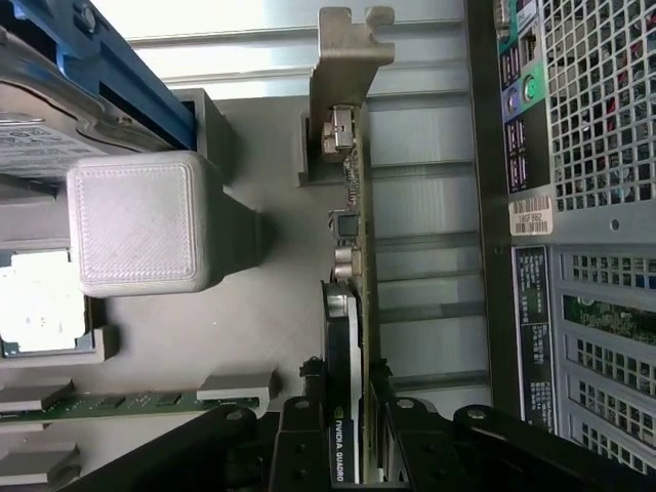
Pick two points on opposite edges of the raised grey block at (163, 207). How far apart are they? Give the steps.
Real span ~ 2.8 cm
Edges: (160, 153), (169, 293)
Span in the image = sqrt((169 - 160)**2 + (293 - 153)**2) = 140 px
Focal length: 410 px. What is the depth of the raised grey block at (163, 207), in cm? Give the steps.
Depth = focal length * real span / span in the image = 410 * 2.8 / 140 = 8.2 cm
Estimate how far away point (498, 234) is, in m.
0.210
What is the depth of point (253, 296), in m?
0.220
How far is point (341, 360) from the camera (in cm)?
14.2
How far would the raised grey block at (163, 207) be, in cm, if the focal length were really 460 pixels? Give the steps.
Depth = focal length * real span / span in the image = 460 * 2.8 / 140 = 9.2 cm
